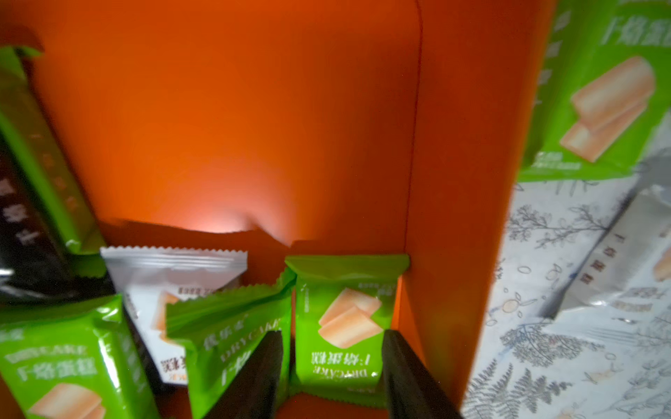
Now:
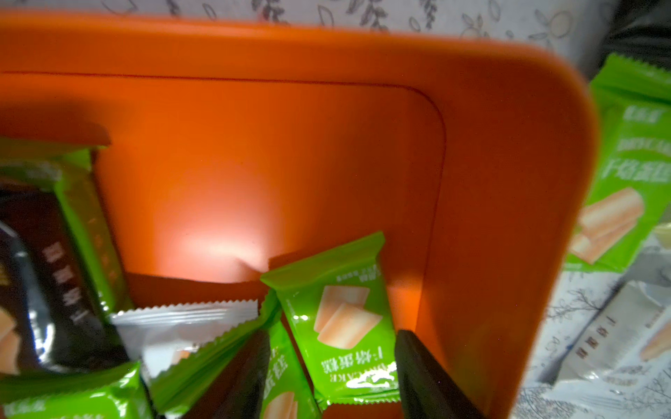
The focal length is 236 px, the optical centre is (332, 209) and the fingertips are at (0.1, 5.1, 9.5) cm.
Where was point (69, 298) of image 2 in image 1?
[11, 214]
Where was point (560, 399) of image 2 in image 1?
[563, 334]
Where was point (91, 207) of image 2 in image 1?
[31, 121]
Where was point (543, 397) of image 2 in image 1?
[545, 333]
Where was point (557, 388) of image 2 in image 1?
[560, 320]
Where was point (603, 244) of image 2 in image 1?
[606, 136]
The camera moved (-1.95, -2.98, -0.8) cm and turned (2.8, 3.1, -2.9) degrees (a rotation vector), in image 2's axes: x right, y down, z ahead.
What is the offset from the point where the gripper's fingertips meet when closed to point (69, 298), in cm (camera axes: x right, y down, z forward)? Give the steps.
In image 1: (11, 214)
Lens distortion: small
Without the rotation = (11, 214) rotated by (-2.8, -3.1, 2.9) degrees = (-29, 208)
Shift in x = -29 - 69 = -98 px
Pixels from centre = -29 - 332 = -361 px
Depth = (focal length × move right - pixels from centre × move ahead) / shift = (236 × (-1.95) - (-361) × (-0.8)) / (-98) = (-460.2 - 288.8) / (-98) = -749 / (-98) = 7.6 cm
Right of the camera ≈ -8.6 cm
Down from the camera ≈ 2.7 cm
Offset = (right, down, depth) - fingertips = (-8.6, 2.7, 7.6) - (0.1, 5.1, 9.5) = (-8.7, -2.4, -1.9) cm
Between the fingers? no
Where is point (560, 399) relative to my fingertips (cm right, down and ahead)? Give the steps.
In image 1: (563, 334)
Lens distortion: small, but non-square pixels can throw off triangulation
Estimated depth ≈ 14.0 cm
Right of the camera ≈ 13.6 cm
Down from the camera ≈ 10.6 cm
Offset = (right, down, depth) - fingertips = (13.6, 10.6, 14.0) - (0.1, 5.1, 9.5) = (13.5, 5.5, 4.5) cm
Between the fingers? no
